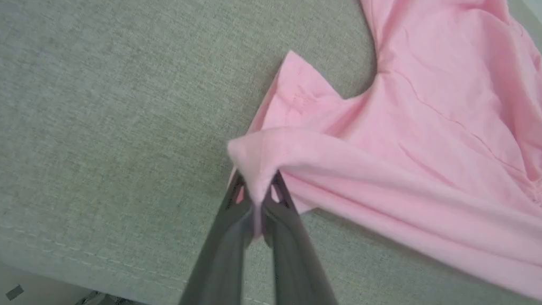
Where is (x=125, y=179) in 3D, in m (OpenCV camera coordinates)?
(-0.073, 0.013, 0.125)

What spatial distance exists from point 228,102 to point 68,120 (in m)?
0.08

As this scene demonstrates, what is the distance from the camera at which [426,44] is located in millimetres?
210

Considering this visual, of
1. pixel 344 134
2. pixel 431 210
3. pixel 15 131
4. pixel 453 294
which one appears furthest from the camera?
pixel 453 294

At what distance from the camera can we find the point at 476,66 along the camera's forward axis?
0.771 ft

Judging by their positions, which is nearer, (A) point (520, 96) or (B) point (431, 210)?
(B) point (431, 210)

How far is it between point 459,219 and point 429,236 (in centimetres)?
2.9

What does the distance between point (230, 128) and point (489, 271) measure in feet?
0.83

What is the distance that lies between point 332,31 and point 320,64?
25mm

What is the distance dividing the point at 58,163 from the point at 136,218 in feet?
0.15

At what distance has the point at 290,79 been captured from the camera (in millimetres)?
160

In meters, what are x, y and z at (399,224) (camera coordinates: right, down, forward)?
(0.087, 0.049, 0.187)

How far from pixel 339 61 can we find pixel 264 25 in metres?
0.05

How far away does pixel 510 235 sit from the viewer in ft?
0.76

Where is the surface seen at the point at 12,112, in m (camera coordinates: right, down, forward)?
(-0.115, -0.018, 0.104)

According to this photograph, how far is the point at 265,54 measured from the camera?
0.496ft

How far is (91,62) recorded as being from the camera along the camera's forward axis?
0.12m

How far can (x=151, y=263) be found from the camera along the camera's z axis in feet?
0.45

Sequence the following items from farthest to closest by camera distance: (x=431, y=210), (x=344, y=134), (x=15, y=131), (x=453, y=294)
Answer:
(x=453, y=294)
(x=431, y=210)
(x=344, y=134)
(x=15, y=131)

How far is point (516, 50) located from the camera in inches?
9.21

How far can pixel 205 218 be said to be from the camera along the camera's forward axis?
0.14 m

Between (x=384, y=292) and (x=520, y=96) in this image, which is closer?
(x=384, y=292)

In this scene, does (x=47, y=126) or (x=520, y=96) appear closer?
(x=47, y=126)
